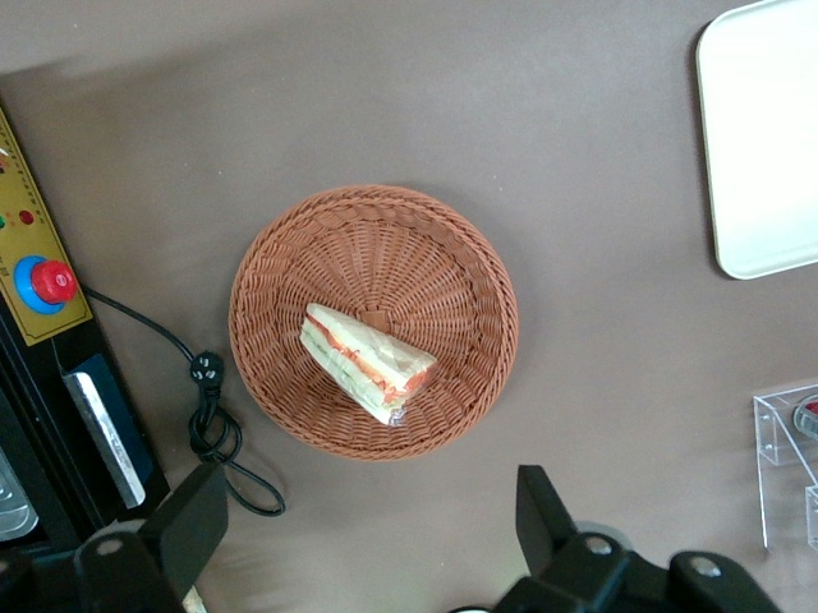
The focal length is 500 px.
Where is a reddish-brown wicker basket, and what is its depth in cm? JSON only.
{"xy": [288, 256], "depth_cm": 51.1}
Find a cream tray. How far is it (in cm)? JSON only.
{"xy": [767, 142], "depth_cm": 49.7}
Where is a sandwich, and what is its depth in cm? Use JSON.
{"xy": [366, 360], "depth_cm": 46.1}
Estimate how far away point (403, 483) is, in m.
0.611
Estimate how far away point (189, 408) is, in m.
0.583
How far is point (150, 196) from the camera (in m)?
0.517
